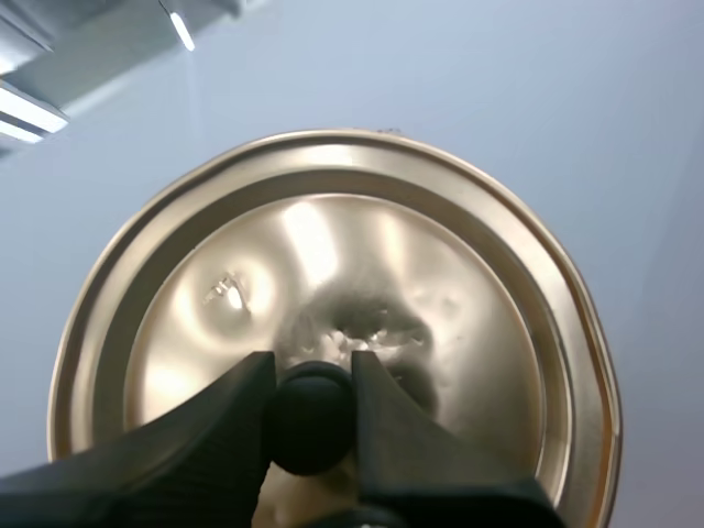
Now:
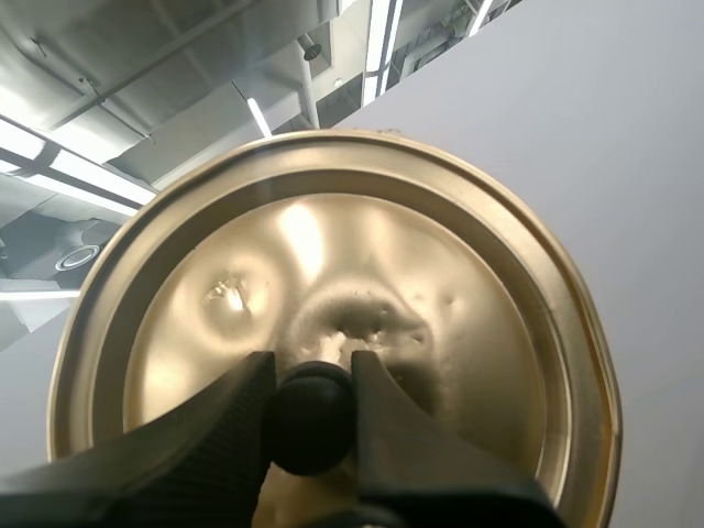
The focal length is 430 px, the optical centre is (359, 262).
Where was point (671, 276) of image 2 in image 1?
[614, 219]
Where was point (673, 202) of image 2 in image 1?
[623, 142]
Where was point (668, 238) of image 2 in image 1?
[615, 179]
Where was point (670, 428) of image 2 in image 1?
hidden
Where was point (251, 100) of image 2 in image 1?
[175, 15]
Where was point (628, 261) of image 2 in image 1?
[575, 202]
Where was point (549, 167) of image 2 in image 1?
[501, 96]
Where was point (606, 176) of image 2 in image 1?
[559, 110]
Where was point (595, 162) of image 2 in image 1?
[549, 93]
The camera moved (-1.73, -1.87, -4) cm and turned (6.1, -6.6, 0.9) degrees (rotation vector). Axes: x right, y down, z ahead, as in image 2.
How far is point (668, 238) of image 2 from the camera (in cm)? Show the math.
In image 1: (615, 179)
Lens distortion: small
Without the rotation = (615, 179) rotated by (-6.1, 6.6, -0.9) degrees = (681, 216)
Parallax in y = 216 - 238 = -22 px
Pixels from centre = 216 - 262 = -46 px
Depth = (focal length * move down - pixels from centre * move ahead) / parallax = (430 * (-1.87) - (-46) * (-4)) / (-22) = (-804.1 - 184) / (-22) = -988.1 / (-22) = 44.9 cm
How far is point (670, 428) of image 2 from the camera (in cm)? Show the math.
In image 1: hidden, so can't triangulate
Depth ~ 44.7 cm
